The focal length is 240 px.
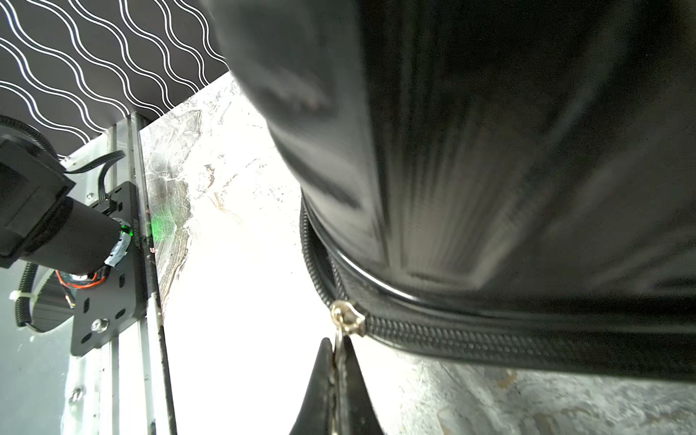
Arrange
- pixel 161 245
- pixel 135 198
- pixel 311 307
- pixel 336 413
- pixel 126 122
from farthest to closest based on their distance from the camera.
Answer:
pixel 126 122, pixel 135 198, pixel 161 245, pixel 311 307, pixel 336 413

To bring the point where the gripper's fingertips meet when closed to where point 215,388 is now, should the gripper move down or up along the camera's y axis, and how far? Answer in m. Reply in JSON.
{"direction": "down", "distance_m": 0.073}

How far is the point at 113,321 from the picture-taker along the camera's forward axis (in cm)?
22.8

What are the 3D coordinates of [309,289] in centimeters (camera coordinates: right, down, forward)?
(-2.5, 5.8, 20.3)

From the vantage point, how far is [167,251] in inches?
10.65

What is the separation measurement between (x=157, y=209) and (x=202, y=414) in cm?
23.4

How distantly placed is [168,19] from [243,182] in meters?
0.354

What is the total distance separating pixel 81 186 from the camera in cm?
37.2

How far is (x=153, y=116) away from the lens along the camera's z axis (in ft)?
1.564

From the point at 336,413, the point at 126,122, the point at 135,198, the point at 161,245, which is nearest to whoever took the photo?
the point at 336,413

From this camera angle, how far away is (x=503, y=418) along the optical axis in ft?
0.445

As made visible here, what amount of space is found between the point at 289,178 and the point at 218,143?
14.7cm

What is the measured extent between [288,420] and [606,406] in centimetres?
18.1

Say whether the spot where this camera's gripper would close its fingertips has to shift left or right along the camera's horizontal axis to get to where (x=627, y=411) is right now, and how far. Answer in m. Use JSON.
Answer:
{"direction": "right", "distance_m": 0.146}

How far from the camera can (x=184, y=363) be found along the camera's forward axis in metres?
0.203

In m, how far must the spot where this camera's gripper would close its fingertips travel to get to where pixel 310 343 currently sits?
0.099

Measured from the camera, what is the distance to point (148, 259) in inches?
10.62

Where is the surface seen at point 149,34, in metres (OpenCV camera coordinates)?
(-0.325, -0.287, 0.414)

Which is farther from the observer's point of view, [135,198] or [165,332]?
[135,198]

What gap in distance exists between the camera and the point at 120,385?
208mm

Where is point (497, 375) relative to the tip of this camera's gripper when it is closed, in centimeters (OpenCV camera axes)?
(9.3, 3.9, 5.0)

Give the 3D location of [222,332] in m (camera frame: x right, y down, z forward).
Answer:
(-0.100, 0.093, 0.207)

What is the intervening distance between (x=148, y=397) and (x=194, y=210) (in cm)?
17.2

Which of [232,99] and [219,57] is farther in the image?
[219,57]

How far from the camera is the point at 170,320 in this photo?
0.744 ft

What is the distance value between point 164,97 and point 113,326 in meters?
0.414
